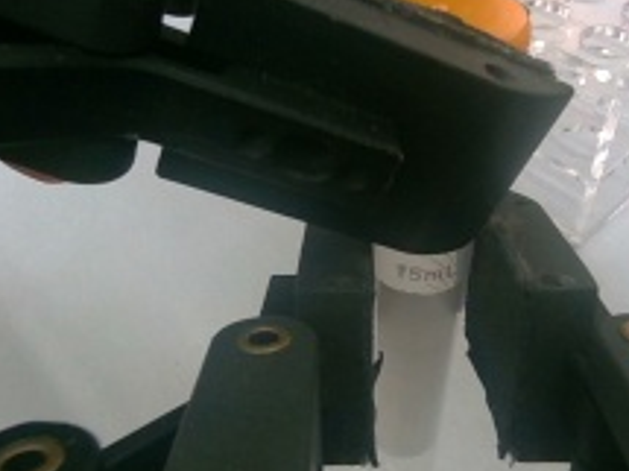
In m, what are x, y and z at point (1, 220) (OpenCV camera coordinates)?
(-0.119, -0.005, 0.254)

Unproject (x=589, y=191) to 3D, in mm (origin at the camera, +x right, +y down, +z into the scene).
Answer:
(92, -15, 204)

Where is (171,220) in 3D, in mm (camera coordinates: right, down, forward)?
(-54, -5, 248)

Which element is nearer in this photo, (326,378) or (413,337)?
(326,378)

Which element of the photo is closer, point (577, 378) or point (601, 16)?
point (577, 378)

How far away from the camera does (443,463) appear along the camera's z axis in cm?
17.3

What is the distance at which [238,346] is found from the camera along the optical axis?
0.074 metres

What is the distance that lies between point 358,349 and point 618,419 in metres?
0.031

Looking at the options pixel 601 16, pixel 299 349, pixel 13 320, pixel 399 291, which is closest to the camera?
pixel 299 349

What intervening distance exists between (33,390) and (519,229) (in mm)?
168

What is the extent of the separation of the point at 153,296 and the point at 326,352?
0.154 m

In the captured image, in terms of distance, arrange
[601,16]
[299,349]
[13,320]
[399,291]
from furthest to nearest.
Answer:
[13,320], [601,16], [399,291], [299,349]

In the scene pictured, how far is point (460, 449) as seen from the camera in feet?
0.578

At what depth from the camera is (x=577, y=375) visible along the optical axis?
0.077 m

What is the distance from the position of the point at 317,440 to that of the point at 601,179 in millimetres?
172

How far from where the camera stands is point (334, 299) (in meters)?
0.079

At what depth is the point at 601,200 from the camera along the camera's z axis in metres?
0.231

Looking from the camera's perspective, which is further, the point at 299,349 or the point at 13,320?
the point at 13,320

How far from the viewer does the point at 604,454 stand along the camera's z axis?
72 millimetres

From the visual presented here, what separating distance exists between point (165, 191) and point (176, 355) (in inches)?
3.11

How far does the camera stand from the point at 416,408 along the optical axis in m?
0.116

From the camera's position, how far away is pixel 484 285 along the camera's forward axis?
0.300 ft
